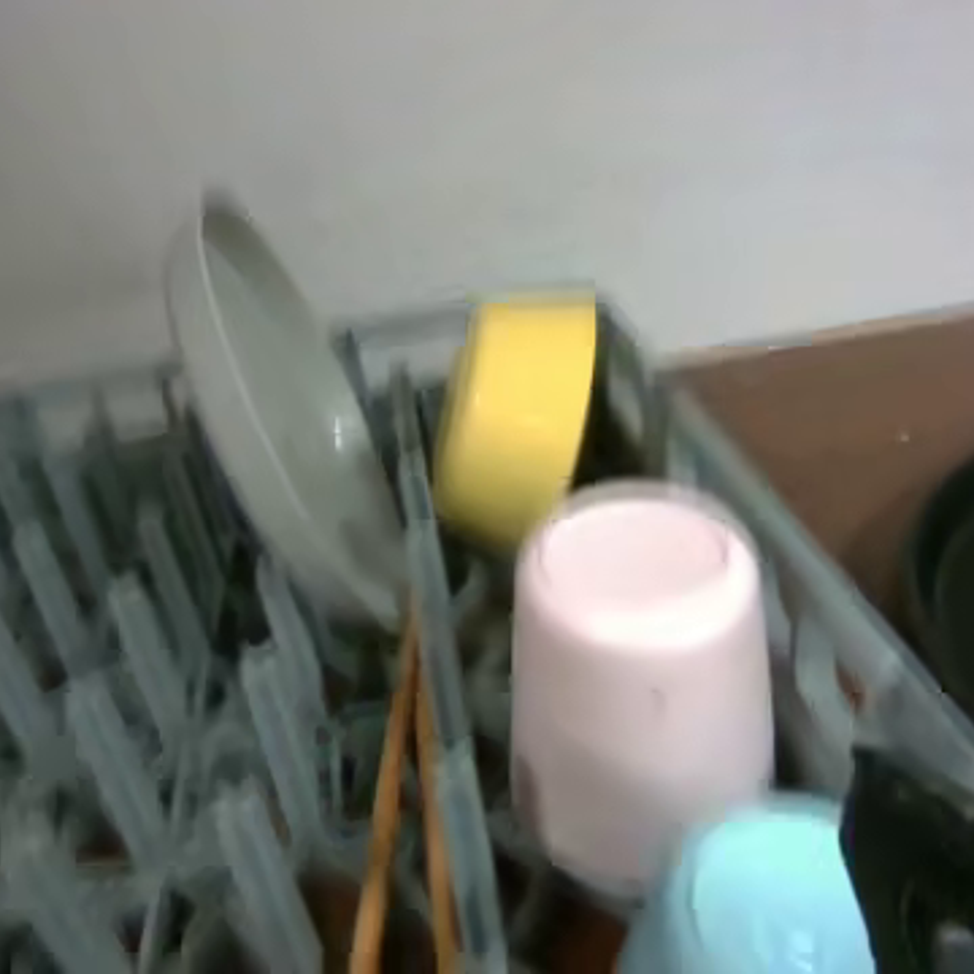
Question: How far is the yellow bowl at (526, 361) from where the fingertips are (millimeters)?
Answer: 264

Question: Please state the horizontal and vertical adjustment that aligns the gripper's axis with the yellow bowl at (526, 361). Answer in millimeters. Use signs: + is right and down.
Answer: 40, 34

